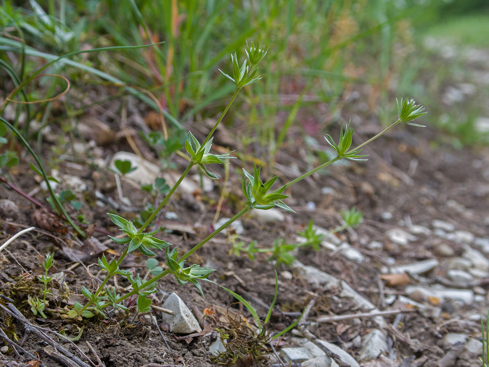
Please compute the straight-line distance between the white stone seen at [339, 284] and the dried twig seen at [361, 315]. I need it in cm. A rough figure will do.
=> 2 cm.
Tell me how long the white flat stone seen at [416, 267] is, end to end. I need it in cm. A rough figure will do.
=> 3 cm.
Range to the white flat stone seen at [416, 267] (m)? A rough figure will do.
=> 0.29 m.
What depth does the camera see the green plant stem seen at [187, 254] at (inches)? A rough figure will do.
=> 6 in.
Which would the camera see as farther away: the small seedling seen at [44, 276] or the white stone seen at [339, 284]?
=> The white stone.
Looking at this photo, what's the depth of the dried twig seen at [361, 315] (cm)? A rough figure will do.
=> 21 cm.
